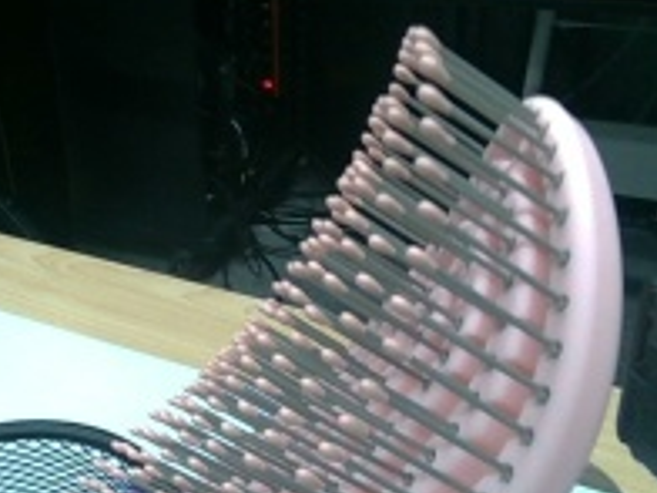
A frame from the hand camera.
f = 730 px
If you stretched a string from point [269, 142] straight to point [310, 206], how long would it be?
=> Between point [269, 142] and point [310, 206], the distance is 21 centimetres.
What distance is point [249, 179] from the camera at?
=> From the viewpoint of this photo, point [249, 179] is 186 centimetres away.
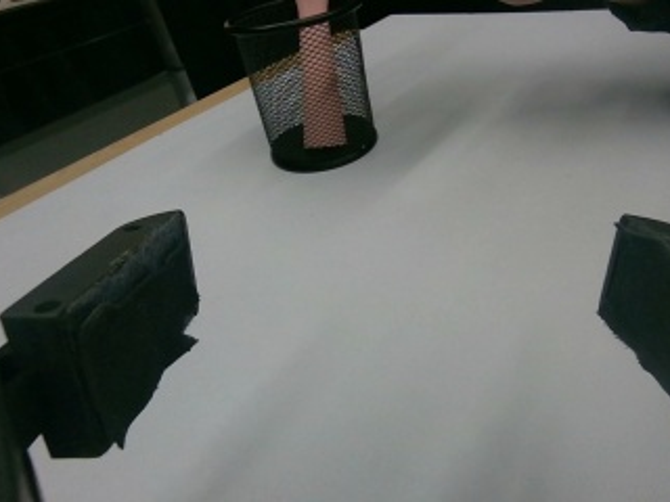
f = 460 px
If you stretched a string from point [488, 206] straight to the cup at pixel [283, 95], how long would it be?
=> Between point [488, 206] and the cup at pixel [283, 95], the distance is 15 centimetres.
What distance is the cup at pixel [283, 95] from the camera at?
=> From the viewpoint of this photo, the cup at pixel [283, 95] is 30 centimetres away.
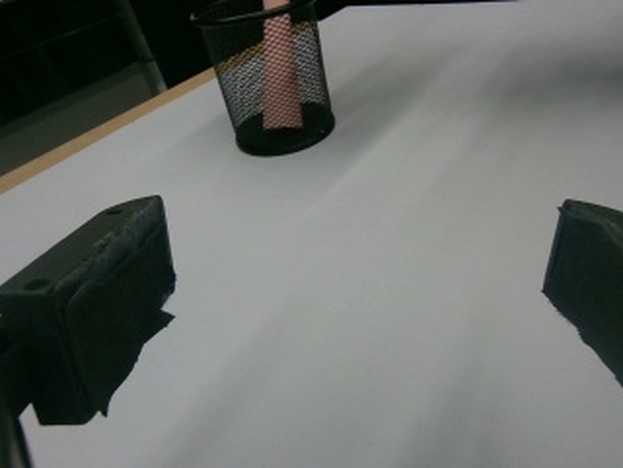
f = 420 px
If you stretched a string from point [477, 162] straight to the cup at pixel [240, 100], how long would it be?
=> Between point [477, 162] and the cup at pixel [240, 100], the distance is 17 centimetres.
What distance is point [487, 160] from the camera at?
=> From the viewpoint of this photo, point [487, 160] is 27 centimetres away.
